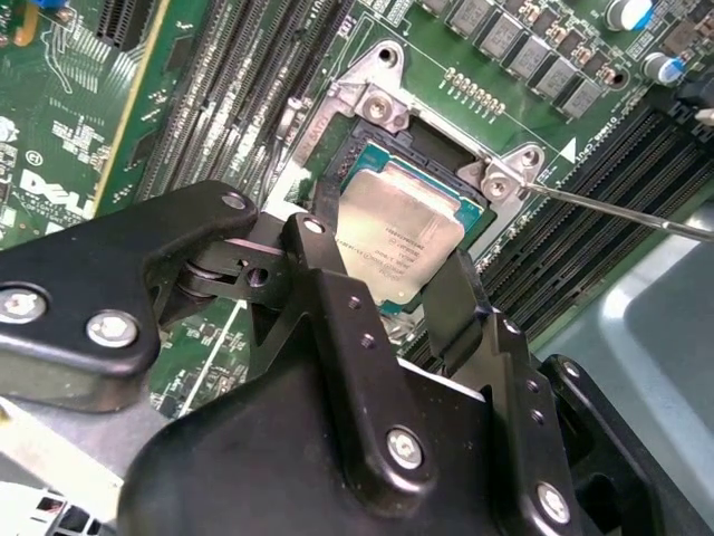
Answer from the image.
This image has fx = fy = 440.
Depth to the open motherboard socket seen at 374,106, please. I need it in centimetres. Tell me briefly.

Looks like 13 cm.

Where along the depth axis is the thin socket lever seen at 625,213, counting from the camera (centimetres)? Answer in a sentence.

I'd estimate 11 cm.

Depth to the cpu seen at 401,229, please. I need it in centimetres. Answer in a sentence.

Its depth is about 14 cm.

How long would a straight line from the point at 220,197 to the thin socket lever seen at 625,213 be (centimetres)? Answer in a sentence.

My estimate is 10 cm.

